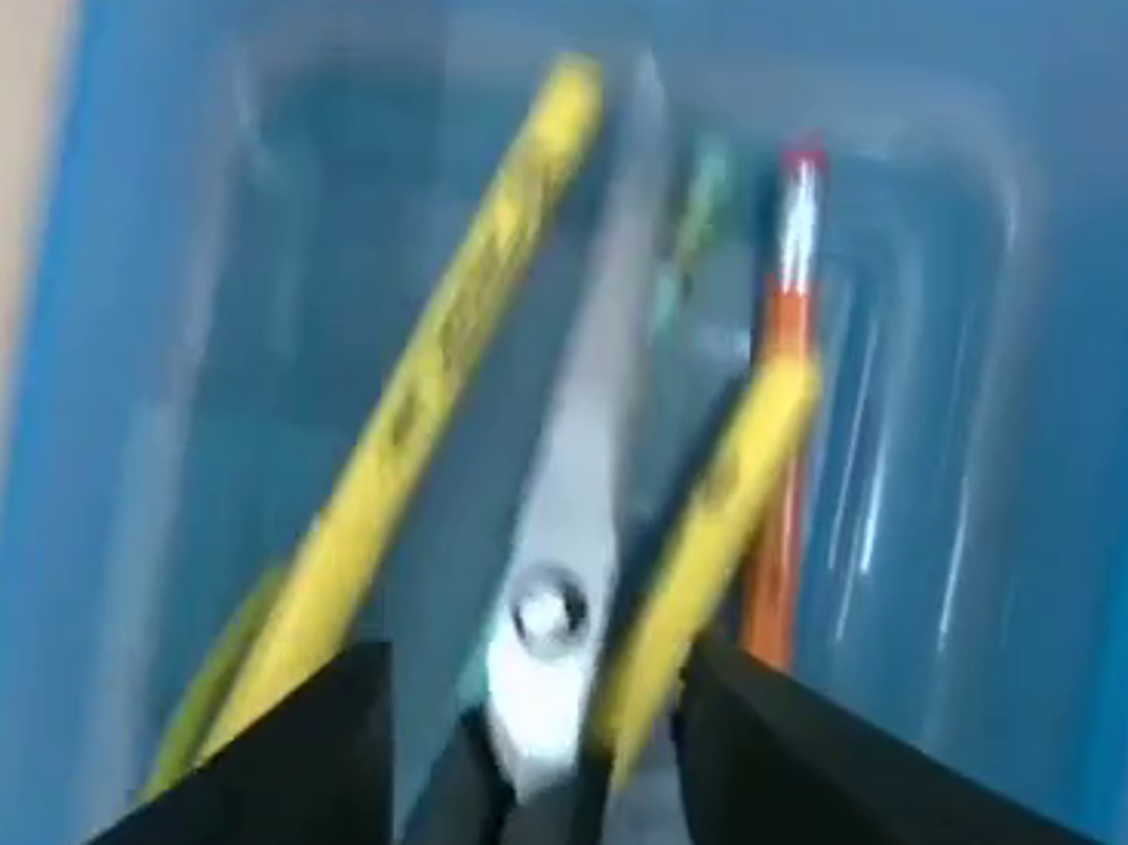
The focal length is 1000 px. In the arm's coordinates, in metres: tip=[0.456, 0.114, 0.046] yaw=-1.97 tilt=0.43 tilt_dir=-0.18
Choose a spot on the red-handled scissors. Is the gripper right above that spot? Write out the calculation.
Red-handled scissors: at (545, 616)
Going straight down, the gripper lands at: (536, 672)
Gap right in the picture ≈ 0.001 m
Gap up in the picture ≈ 0.007 m
Picture right, in the arm's axes = (cos(yaw), sin(yaw)) = (cos(-1.97), sin(-1.97)) = (-0.389, -0.921)
Picture up, in the arm's axes = (-sin(yaw), cos(yaw)) = (0.921, -0.389)
Move = gap right × picture right + gap up × picture up = 0.001 × (-0.389, -0.921) + 0.007 × (0.921, -0.389) = (0.006, -0.004) m
Goal = tip + move = (0.456, 0.114) + (0.006, -0.004) = (0.462, 0.110) m
Length of the move = √(0.006² + (-0.004)²) = 0.007 m
Lined up (within 0.02 m)? 0.007 < 0.02, so yes
